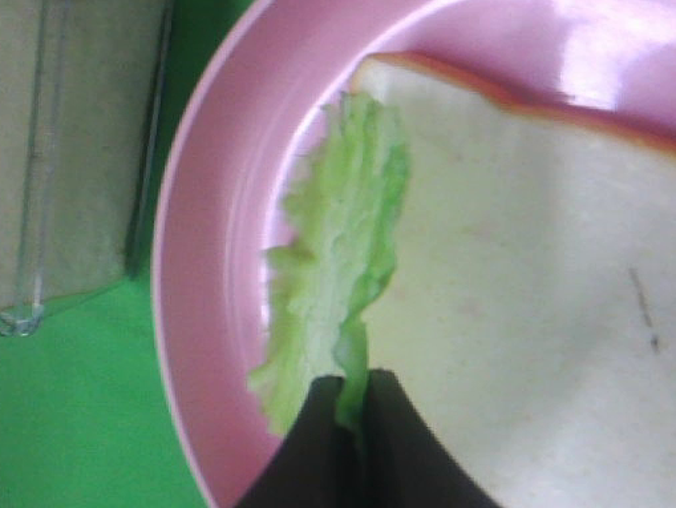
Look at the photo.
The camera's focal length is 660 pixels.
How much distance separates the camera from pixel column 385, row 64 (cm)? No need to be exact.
15
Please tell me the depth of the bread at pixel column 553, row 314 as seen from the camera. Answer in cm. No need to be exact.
14
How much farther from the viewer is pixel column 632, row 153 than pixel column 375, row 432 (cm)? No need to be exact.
3
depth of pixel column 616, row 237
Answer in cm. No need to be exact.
13
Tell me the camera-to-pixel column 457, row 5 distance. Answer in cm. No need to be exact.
16
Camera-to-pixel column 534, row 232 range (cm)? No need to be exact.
14
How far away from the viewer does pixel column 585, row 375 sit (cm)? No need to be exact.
14
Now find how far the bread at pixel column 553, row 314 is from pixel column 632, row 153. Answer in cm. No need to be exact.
4
